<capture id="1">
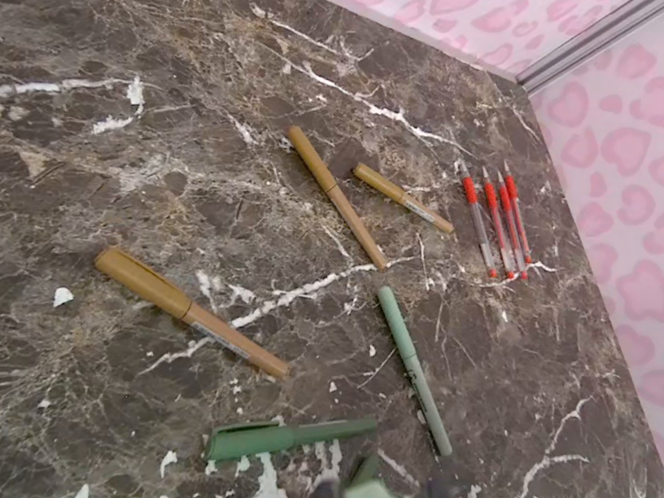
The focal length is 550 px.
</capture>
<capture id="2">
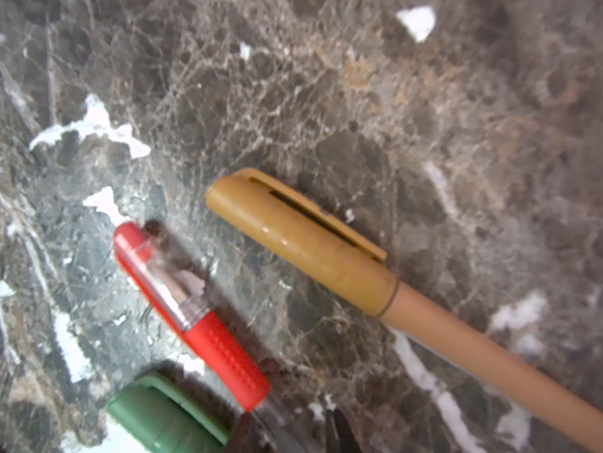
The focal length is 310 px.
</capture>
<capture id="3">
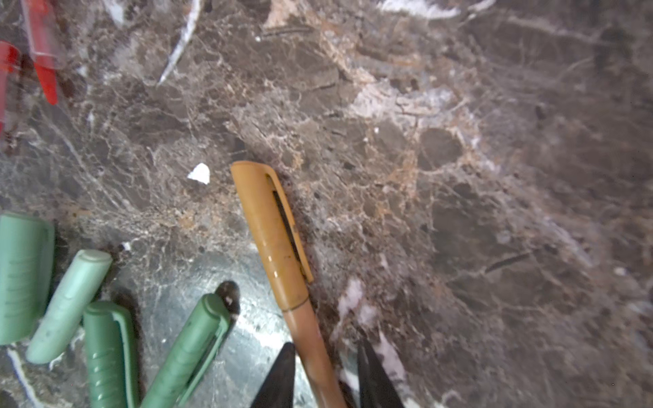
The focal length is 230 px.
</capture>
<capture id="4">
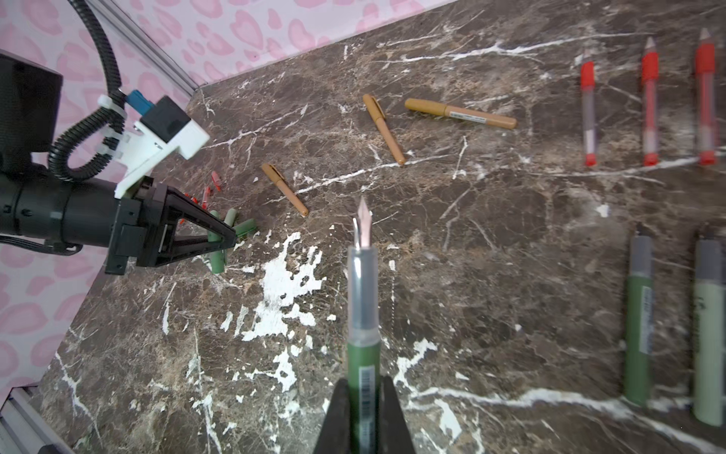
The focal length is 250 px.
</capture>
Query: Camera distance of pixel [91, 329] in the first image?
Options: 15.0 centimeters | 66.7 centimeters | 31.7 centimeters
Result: 31.7 centimeters
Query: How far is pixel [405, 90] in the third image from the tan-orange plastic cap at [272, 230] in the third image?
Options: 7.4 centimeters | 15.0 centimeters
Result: 7.4 centimeters
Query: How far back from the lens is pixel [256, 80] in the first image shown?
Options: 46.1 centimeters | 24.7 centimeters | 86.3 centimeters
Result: 46.1 centimeters
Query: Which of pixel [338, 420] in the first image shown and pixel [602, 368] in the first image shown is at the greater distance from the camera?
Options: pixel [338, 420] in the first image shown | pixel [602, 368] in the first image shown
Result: pixel [602, 368] in the first image shown
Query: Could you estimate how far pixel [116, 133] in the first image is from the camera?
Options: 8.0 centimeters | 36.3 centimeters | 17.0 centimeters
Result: 36.3 centimeters
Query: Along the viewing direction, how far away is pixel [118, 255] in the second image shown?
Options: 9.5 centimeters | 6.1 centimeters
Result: 9.5 centimeters
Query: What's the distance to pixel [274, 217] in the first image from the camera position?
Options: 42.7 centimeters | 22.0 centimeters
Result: 42.7 centimeters
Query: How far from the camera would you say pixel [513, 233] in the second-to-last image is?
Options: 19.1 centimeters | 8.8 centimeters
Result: 8.8 centimeters
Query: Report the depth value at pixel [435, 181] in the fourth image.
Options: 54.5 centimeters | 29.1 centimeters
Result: 29.1 centimeters
